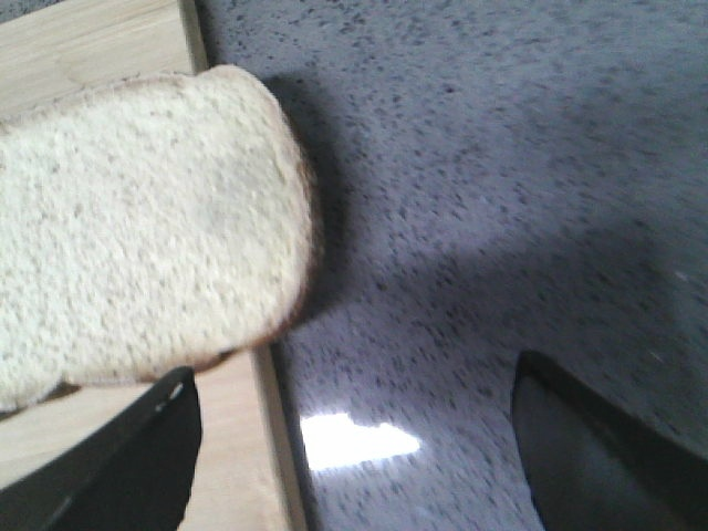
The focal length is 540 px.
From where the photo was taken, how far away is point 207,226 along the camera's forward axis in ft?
0.620

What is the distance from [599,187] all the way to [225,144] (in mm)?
134

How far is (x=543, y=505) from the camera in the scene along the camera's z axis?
0.102 meters

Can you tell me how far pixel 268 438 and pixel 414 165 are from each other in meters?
0.115

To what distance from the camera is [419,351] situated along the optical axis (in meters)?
0.203

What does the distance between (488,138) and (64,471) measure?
17.7cm

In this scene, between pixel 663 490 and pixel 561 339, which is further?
pixel 561 339

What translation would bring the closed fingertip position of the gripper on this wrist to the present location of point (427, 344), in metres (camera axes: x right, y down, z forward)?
(0.026, 0.002, 0.087)

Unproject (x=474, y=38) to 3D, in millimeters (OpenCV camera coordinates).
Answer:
(48, -84, 214)

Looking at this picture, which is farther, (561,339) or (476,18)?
(476,18)

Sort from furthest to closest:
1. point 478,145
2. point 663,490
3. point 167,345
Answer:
point 478,145, point 167,345, point 663,490

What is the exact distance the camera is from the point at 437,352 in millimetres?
202

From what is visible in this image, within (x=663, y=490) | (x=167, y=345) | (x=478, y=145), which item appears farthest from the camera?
(x=478, y=145)

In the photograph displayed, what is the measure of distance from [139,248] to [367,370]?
0.308 ft

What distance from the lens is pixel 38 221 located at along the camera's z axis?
20.2 centimetres

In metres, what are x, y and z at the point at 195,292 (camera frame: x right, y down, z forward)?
(-0.053, 0.014, 0.187)

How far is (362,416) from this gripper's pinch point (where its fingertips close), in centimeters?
9.3

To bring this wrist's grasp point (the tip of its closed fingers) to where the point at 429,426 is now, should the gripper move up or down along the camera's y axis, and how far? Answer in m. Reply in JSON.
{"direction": "down", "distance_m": 0.031}

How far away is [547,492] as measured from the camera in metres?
0.100

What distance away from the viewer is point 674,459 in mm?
73

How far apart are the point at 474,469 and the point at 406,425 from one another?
0.090ft

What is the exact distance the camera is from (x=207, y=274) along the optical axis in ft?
0.613

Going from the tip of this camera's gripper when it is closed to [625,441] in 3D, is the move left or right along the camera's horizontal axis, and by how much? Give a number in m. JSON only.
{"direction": "right", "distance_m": 0.036}

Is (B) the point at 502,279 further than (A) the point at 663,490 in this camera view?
Yes

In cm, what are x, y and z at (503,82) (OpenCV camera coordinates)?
(5.9, -6.5, 21.0)

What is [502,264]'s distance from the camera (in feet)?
0.660

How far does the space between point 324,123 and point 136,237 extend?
0.085 m
